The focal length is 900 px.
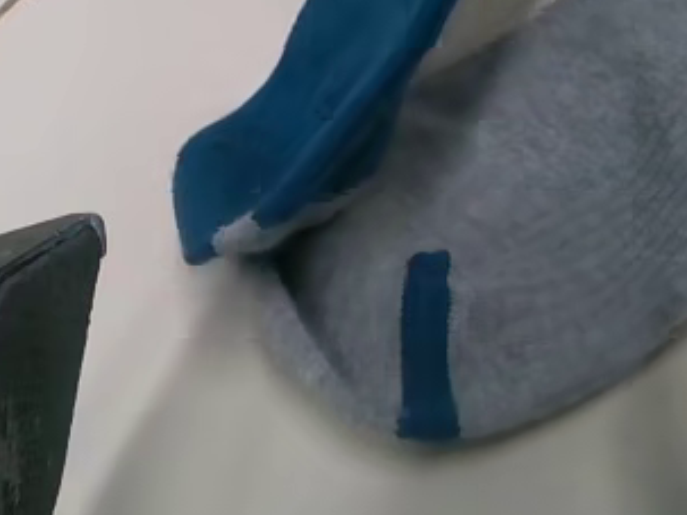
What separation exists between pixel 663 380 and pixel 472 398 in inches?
1.21

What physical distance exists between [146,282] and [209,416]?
0.033 metres

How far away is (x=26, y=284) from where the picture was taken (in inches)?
3.11

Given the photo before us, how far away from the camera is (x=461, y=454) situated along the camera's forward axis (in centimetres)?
14.2

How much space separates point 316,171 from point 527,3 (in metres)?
0.080

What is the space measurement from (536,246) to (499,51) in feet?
0.166

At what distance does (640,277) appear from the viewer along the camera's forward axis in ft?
0.468

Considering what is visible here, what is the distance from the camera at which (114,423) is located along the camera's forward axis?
0.522ft

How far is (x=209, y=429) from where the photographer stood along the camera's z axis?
0.154 metres

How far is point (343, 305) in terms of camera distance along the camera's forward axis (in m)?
0.149

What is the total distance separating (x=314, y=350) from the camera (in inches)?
5.63

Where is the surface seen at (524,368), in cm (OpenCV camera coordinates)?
(2.7, 1.6, 13.7)

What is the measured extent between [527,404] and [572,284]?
0.023 m

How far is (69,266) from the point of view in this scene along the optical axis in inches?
3.61

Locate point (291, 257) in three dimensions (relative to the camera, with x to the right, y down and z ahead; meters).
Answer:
(-0.009, 0.000, 0.158)

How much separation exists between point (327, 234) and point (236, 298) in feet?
0.072

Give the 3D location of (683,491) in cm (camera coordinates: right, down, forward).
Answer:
(4.8, 3.3, 13.1)

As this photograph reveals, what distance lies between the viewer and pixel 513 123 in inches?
6.77
